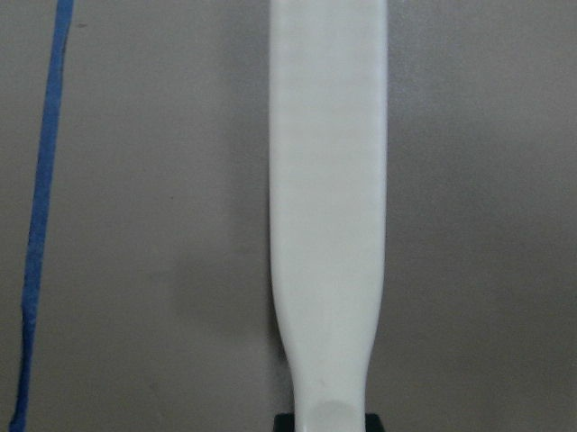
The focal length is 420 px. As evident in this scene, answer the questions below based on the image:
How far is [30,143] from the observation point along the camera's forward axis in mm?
233

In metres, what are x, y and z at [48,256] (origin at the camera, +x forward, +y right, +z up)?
(0.228, -0.132, -0.023)

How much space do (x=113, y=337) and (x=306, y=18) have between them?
0.606ft

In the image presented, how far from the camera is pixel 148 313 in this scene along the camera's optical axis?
22.1 centimetres

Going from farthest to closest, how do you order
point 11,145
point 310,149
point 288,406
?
point 11,145 > point 288,406 > point 310,149

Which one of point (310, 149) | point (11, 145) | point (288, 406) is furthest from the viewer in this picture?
point (11, 145)

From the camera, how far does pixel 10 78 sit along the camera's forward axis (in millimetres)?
236

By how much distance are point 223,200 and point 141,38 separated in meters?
0.102

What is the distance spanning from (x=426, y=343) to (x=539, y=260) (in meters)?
0.068

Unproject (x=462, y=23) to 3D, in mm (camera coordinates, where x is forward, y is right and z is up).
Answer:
(213, 89, 98)

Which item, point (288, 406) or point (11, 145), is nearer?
point (288, 406)

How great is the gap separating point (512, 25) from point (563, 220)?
10.2cm

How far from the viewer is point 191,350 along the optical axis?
0.217 meters

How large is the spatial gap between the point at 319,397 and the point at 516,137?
0.161 meters

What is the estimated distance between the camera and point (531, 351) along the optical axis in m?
0.201

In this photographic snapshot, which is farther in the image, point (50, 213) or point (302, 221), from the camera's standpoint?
point (50, 213)

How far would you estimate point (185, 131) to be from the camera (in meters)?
0.224

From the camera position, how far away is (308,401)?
13.2cm

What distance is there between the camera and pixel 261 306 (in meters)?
0.214

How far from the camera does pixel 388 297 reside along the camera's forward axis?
209 mm

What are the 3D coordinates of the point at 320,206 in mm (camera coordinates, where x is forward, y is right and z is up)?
(134, 10, 3)

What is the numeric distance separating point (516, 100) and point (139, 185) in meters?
0.200

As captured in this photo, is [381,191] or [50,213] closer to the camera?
[381,191]
